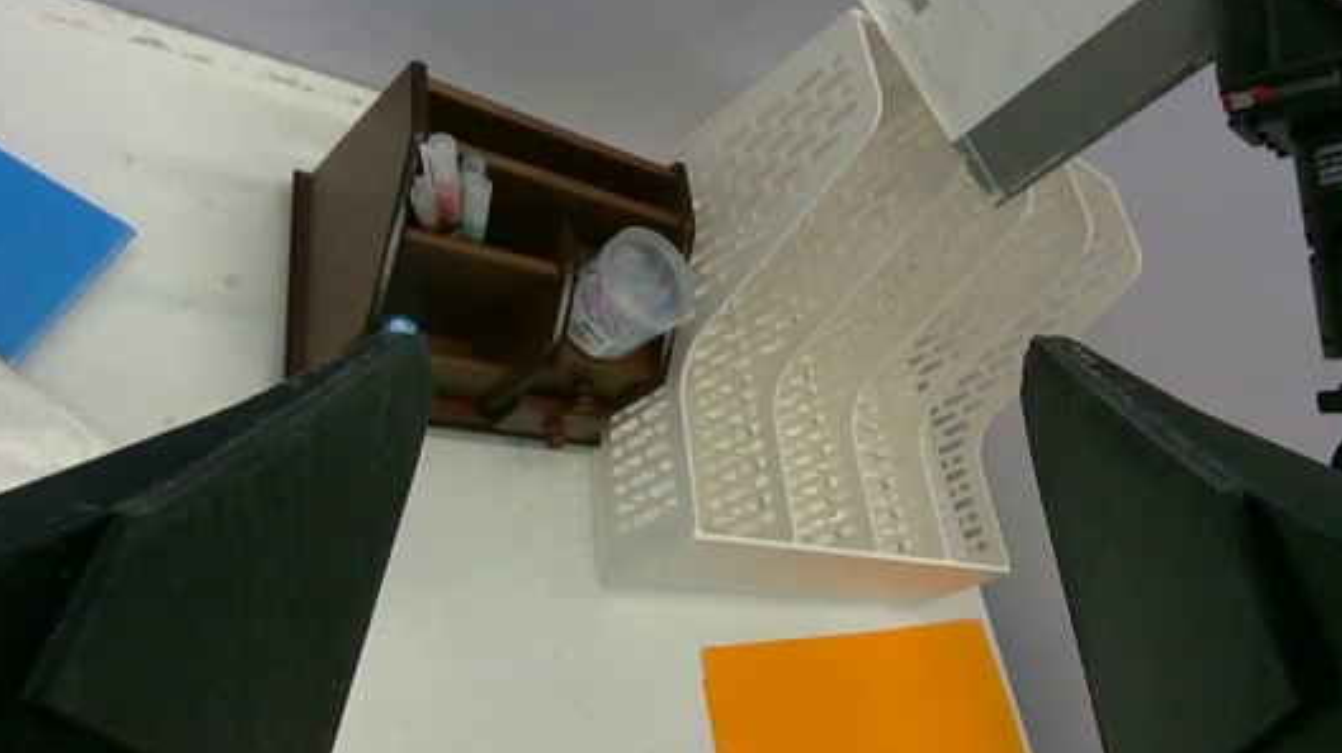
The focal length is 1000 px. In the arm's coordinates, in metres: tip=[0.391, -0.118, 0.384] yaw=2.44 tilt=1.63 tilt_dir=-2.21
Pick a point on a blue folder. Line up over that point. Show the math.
Blue folder: pixel (26, 244)
Where the gripper would land: below the image
Gap right in the image ≈ -0.098 m
Gap up in the image ≈ 0.214 m
Image right, in the arm's axes = (cos(yaw), sin(yaw)) = (cos(2.44), sin(2.44)) = (-0.764, 0.645)
Image up, in the arm's axes = (-sin(yaw), cos(yaw)) = (-0.645, -0.764)
Move = gap right × image right + gap up × image up = -0.098 × (-0.764, 0.645) + 0.214 × (-0.645, -0.764) = (-0.063, -0.227) m
New position = tip + move = (0.391, -0.118) + (-0.063, -0.227) = (0.328, -0.345) m
Length of the move = √((-0.063)² + (-0.227)²) = 0.236 m
Lined up to begin with (within 0.02 m)? 0.236 ≥ 0.02, so no
